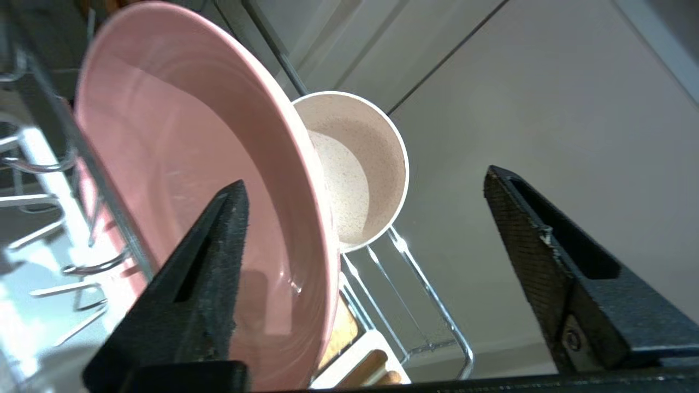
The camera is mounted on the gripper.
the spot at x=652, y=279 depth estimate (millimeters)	268
